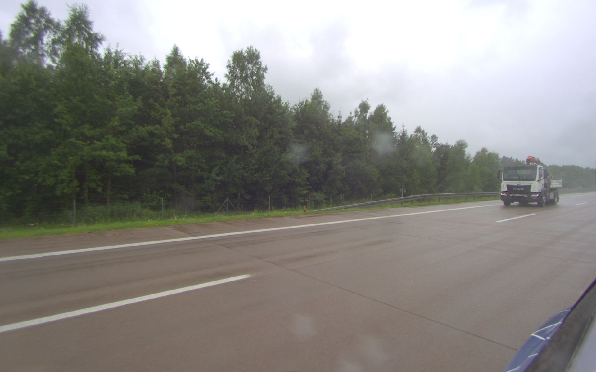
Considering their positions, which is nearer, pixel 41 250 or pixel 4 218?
pixel 41 250

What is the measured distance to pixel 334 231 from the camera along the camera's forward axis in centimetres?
935

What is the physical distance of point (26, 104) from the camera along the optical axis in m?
19.8

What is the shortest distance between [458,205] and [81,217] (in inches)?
971

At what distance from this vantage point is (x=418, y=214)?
14.7 metres

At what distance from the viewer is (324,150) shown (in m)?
38.1

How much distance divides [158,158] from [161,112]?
4.51m

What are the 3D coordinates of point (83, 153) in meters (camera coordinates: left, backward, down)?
(13.22, -19.34, -1.75)

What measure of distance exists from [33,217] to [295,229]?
936 inches

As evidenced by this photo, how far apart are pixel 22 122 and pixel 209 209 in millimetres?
14175

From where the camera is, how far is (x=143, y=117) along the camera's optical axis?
28962 mm

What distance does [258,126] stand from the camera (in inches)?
1224

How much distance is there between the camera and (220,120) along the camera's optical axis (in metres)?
28.2

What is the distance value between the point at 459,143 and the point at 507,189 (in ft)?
143

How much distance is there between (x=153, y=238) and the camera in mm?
8286

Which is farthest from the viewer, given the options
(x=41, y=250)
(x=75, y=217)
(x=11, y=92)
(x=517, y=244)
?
(x=11, y=92)

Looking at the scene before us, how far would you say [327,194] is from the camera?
32.9m

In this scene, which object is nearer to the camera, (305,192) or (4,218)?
(4,218)

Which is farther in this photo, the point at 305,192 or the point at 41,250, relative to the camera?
the point at 305,192

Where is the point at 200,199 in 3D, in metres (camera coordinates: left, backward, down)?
(8.08, -26.59, 1.45)

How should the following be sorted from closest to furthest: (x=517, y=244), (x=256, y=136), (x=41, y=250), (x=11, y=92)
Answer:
(x=41, y=250) < (x=517, y=244) < (x=11, y=92) < (x=256, y=136)

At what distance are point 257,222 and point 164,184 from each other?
57.6 feet

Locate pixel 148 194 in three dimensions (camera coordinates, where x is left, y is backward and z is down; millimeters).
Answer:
(12689, -26879, 998)
